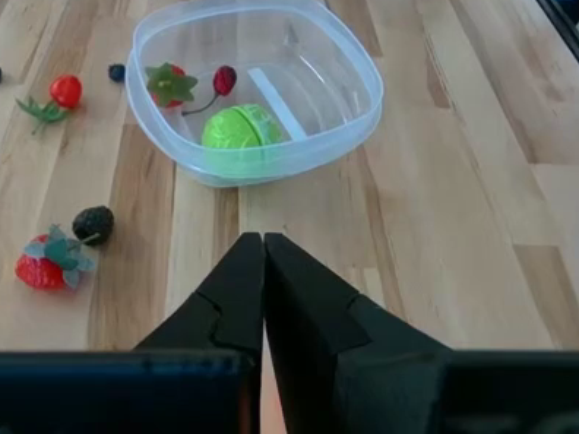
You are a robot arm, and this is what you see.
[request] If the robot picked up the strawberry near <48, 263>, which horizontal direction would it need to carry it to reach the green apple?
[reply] right
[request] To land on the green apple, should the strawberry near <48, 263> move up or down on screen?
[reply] up
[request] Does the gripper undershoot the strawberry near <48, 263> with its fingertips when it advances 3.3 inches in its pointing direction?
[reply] yes
